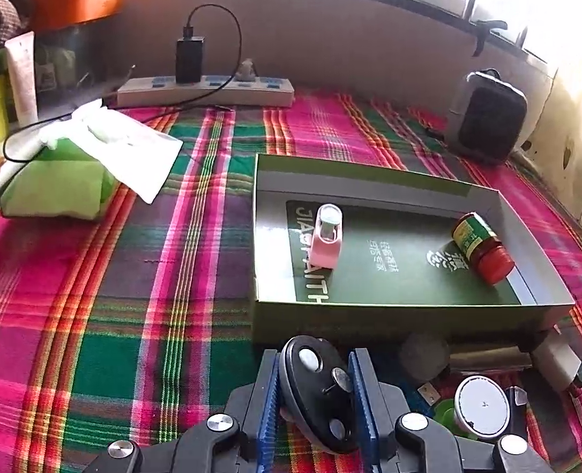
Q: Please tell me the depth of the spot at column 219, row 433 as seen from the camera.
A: Looks like 7 cm.
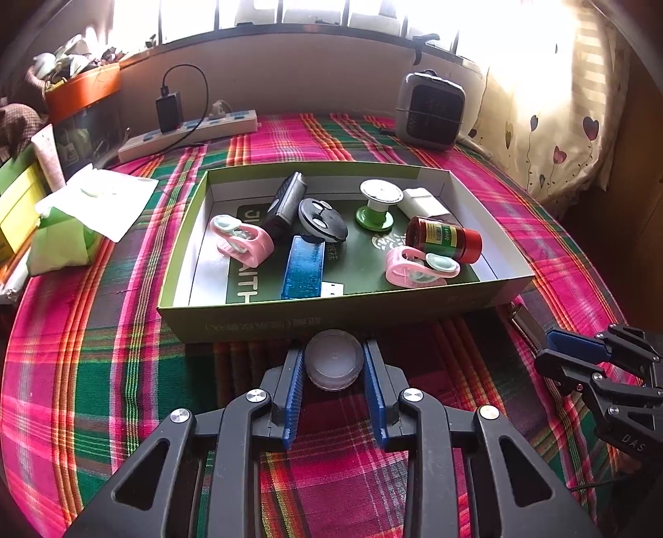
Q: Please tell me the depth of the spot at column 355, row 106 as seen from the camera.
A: Looks like 49 cm.
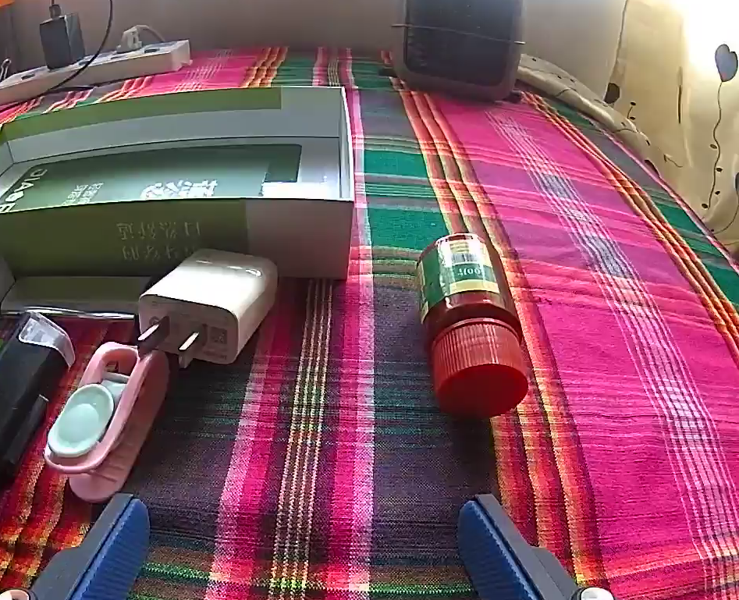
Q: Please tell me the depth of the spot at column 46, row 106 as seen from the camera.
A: Looks like 40 cm.
